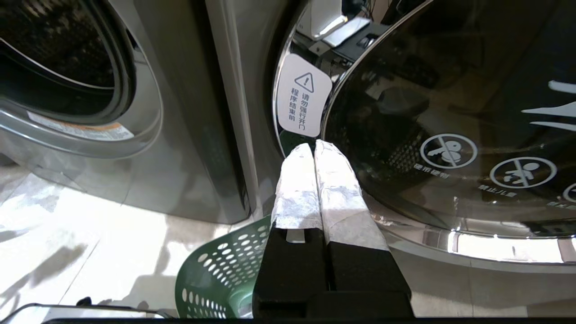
<question>How about the white warning sticker seen at (304, 83), does it exceed 3 inches across? Return a boolean.</question>
<answer>false</answer>
<question>For the white warning sticker seen at (304, 83) and the green laundry basket seen at (221, 267), whose distance to the camera is larger?</question>
<answer>the green laundry basket</answer>
